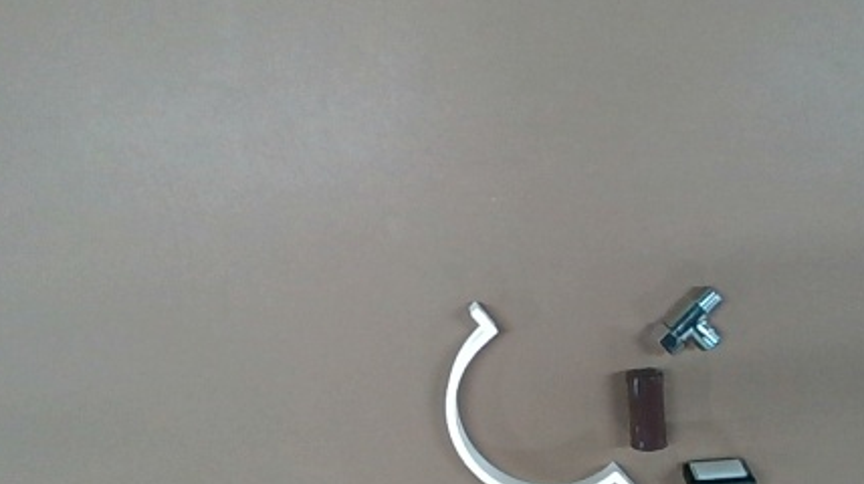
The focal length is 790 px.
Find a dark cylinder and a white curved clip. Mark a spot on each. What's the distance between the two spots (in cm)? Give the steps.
Dark cylinder: at (646, 412), depth: about 60.8 cm
White curved clip: at (499, 480), depth: about 63.4 cm
Difference across the image: about 12.8 cm
Depth difference = 63.4 - 60.8 = 2.6 cm
Distance = sqrt(difference across the image^2 + depth difference^2) = sqrt(12.8^2 + 2.6^2) = 13.1 cm
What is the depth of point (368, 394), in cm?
64.5
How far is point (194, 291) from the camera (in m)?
0.639
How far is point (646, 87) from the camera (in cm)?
59.0
